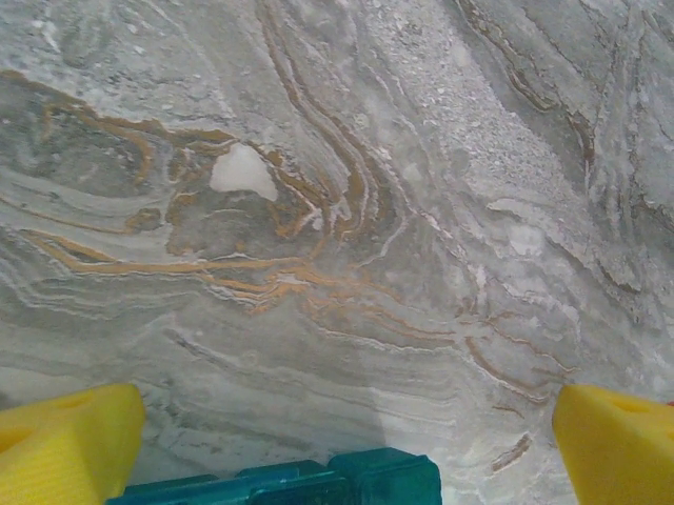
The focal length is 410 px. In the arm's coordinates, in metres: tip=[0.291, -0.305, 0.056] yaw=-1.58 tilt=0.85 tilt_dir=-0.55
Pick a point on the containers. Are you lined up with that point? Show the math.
Containers: at (317, 483)
Spot straight below the gripper: (283, 395)
Gap right in the image ≈ 0.003 m
Gap up in the image ≈ -0.020 m
Image right, in the arm's axes = (cos(yaw), sin(yaw)) = (cos(-1.58), sin(-1.58)) = (-0.009, -1.000)
Image up, in the arm's axes = (-sin(yaw), cos(yaw)) = (1.000, -0.009)
Move = gap right × image right + gap up × image up = 0.003 × (-0.009, -1.000) + (-0.020) × (1.000, -0.009) = (-0.020, -0.003) m
Target = tip + move = (0.291, -0.305) + (-0.020, -0.003) = (0.271, -0.308) m
Distance to move = √((-0.020)² + (-0.003)²) = 0.02022 m
Lined up (within 0.02 m)? 0.02022 ≥ 0.02, so no
